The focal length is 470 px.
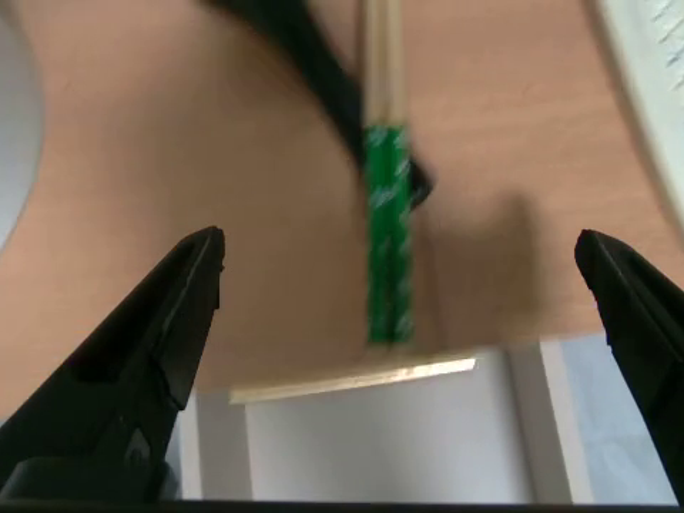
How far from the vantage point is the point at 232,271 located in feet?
0.628

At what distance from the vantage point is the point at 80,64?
0.217 m

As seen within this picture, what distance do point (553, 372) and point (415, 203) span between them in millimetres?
324

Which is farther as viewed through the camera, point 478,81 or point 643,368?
point 478,81

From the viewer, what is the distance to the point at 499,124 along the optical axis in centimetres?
19.3

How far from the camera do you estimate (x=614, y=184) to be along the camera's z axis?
0.585 feet

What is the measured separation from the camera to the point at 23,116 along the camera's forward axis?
0.651ft

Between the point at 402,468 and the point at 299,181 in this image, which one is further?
the point at 402,468

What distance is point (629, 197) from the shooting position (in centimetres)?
17.6

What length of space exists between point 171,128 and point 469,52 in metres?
0.136

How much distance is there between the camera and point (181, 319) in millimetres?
94

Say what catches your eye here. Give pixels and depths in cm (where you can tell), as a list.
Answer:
- green-tipped chopsticks [389,257]
- black spoon handle [301,67]: 19.7 cm

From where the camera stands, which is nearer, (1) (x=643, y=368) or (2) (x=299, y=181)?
(1) (x=643, y=368)

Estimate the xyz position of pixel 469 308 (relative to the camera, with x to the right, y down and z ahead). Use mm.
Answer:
(49, 20, 175)

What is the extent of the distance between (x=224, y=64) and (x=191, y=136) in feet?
0.118

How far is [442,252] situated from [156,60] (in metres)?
0.155

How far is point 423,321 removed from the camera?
0.572 ft

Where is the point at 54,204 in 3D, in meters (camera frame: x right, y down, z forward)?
(-0.122, -0.022, 0.206)
